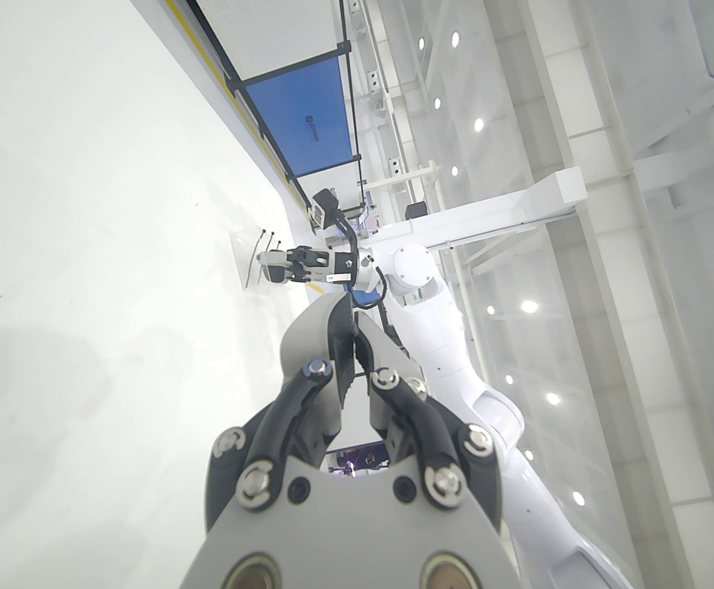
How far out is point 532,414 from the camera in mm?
4230

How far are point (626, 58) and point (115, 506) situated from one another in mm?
4182

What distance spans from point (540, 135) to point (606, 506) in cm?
492.2

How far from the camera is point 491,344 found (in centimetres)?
488.5

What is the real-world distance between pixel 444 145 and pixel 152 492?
19.163 feet

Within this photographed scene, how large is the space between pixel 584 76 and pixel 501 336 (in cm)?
358.8

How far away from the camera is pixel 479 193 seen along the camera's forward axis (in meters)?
4.138

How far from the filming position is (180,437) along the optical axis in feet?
0.715

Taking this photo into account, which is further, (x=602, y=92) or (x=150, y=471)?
(x=602, y=92)

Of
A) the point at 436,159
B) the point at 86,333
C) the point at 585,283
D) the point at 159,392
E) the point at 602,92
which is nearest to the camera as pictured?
the point at 86,333

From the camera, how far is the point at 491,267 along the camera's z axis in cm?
450.6

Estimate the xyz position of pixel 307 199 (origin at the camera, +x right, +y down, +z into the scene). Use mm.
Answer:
(-597, -1491, 3329)

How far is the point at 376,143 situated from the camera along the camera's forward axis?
4995 mm

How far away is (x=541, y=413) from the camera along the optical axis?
405.4cm

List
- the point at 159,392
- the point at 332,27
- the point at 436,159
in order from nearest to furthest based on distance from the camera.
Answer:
the point at 159,392
the point at 332,27
the point at 436,159

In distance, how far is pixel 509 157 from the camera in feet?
11.367

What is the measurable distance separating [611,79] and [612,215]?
4.296 feet

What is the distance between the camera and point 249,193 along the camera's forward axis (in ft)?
1.591

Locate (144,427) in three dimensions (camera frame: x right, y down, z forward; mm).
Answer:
(-159, 88, 189)

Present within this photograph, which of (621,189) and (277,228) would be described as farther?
(621,189)

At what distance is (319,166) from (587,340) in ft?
12.724

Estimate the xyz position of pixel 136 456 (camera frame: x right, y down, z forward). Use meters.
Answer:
(-0.156, 0.104, 0.178)

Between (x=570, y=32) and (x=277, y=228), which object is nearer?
(x=277, y=228)
